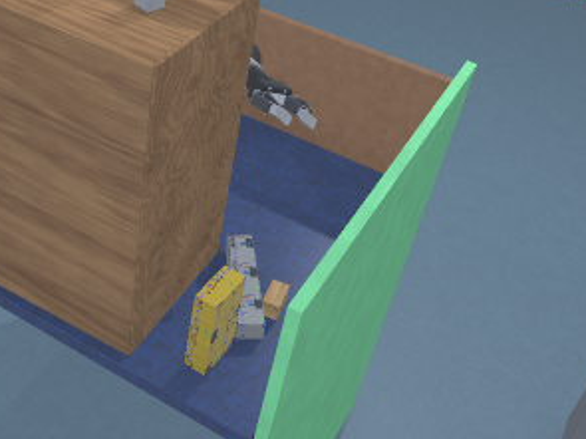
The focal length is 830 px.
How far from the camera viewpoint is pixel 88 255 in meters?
1.223

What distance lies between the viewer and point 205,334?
1.261 m

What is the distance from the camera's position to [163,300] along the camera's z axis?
136.1cm

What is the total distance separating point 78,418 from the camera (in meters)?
2.101

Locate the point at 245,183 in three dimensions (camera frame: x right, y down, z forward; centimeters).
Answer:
(-9.8, -7.3, 170.0)

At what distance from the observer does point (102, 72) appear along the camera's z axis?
1.012 m

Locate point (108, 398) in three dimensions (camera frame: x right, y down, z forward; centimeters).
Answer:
(-48.4, 46.9, 216.3)

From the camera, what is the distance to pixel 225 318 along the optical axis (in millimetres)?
1278

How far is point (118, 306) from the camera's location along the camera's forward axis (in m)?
1.259

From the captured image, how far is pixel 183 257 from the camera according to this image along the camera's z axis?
1.363 meters

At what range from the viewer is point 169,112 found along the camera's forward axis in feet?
3.499

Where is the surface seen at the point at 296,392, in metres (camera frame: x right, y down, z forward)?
(0.004, 0.259, 1.273)
